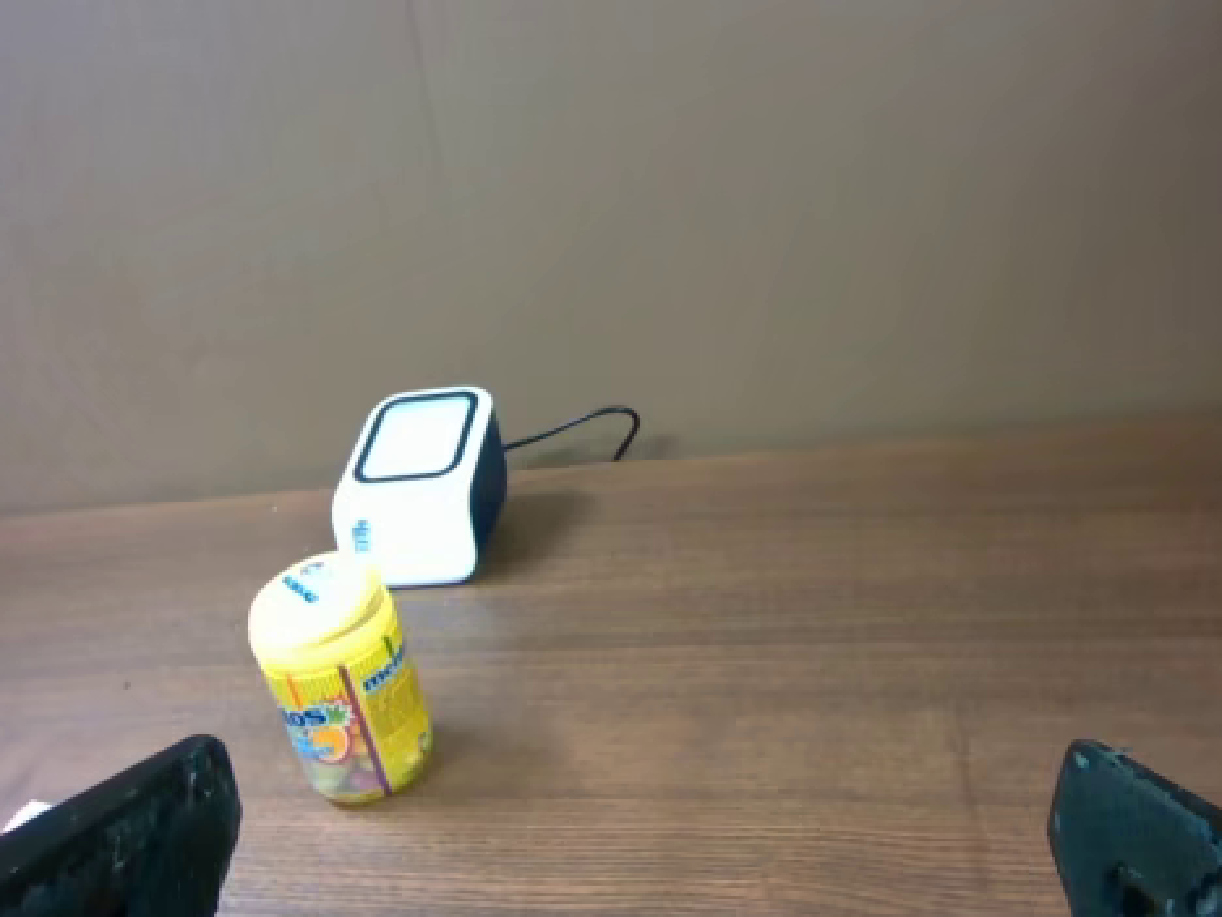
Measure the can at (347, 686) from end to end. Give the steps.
Real span ≈ 10.3 cm
Edges: (298, 566), (392, 793)
Apparent span = √((392 - 298)² + (793 - 566)²) = 246 px
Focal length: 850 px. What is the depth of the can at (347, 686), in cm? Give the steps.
Distance from the camera = focal length · real span / apparent span = 850 · 10.3 / 246 = 35.6 cm
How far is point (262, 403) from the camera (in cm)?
68.5
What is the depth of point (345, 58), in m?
0.561
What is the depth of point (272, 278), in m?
0.637
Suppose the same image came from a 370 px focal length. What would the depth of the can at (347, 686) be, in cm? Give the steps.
Distance from the camera = focal length · real span / apparent span = 370 · 10.3 / 246 = 15.5 cm
